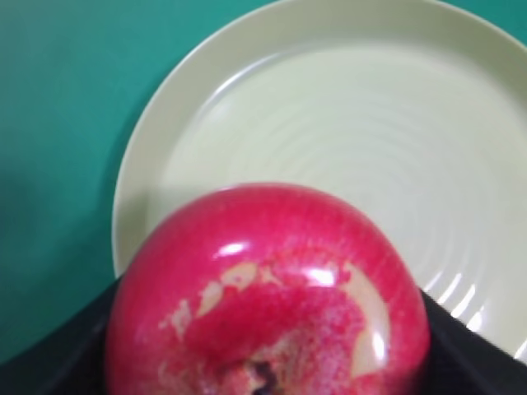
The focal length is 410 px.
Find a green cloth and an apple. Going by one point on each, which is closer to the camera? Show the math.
Green cloth: at (83, 63), depth ≈ 17.5 cm
Apple: at (268, 290), depth ≈ 7.6 cm
Compare the depths: 7.6 < 17.5
Closer to the camera: apple
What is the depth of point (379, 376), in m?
0.076
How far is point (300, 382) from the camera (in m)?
0.076
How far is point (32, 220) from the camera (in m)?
0.161
